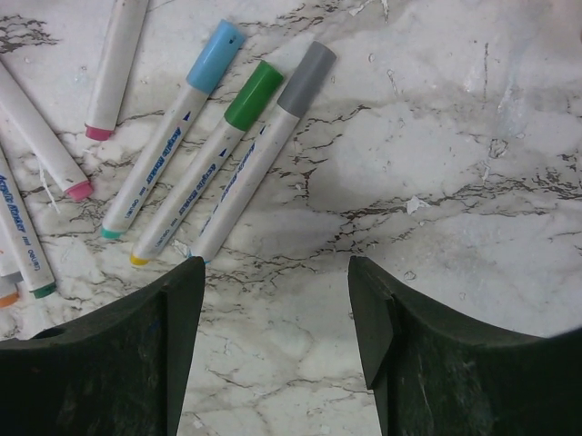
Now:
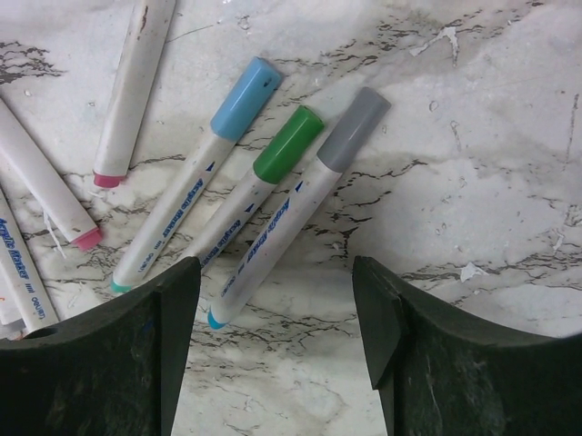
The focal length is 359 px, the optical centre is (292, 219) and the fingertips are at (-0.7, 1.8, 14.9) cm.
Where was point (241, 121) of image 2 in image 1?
[212, 74]
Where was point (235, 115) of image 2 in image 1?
[206, 68]
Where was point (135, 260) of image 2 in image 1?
[122, 205]
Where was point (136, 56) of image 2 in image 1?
[122, 20]
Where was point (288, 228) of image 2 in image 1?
[255, 169]
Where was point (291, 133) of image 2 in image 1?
[255, 84]
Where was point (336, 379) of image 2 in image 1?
[306, 316]
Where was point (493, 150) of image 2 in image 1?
[424, 93]
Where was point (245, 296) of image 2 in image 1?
[220, 239]
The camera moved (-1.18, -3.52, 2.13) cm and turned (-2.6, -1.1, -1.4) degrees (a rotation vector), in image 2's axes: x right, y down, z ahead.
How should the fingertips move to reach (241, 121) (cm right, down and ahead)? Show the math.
Same point in image 1: (212, 74)
Lens distortion: small
Corrected for the turn = (212, 74) rotated by (2.6, 1.1, 1.4) degrees = (222, 53)
Disparity in y = 53 - 121 = -68 px
Pixels from centre = 53 - 219 = -166 px
Depth = (focal length * move down - pixels from centre * move ahead) / disparity = (359 * (-3.52) - (-166) * 2.13) / (-68) = (-1263.68 - (-353.58)) / (-68) = -910.1 / (-68) = 13.4 cm
Right of the camera = (x - centre x) * depth / focal length = (241 - 292) * 13.4 / 359 = -1.9 cm
Down from the camera = (y - centre y) * depth / focal length = (121 - 219) * 13.4 / 359 = -3.7 cm
Offset = (right, down, depth) - fingertips = (-1.9, -3.7, 13.4) - (-0.7, 1.8, 14.9) = (-1.2, -5.5, -1.5) cm
Between the fingers? no
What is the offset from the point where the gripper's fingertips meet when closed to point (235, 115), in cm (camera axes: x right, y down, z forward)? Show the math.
Same point in image 1: (206, 68)
Lens distortion: small
Corrected for the turn = (206, 68) rotated by (2.6, 1.1, 1.4) degrees = (216, 47)
Disparity in y = 47 - 115 = -68 px
Pixels from centre = 47 - 219 = -172 px
Depth = (focal length * move down - pixels from centre * move ahead) / disparity = (359 * (-3.52) - (-172) * 2.13) / (-68) = (-1263.68 - (-366.36)) / (-68) = -897.32 / (-68) = 13.2 cm
Right of the camera = (x - centre x) * depth / focal length = (235 - 292) * 13.2 / 359 = -2.1 cm
Down from the camera = (y - centre y) * depth / focal length = (115 - 219) * 13.2 / 359 = -3.8 cm
Offset = (right, down, depth) - fingertips = (-2.1, -3.8, 13.2) - (-0.7, 1.8, 14.9) = (-1.4, -5.6, -1.7) cm
Between the fingers? no
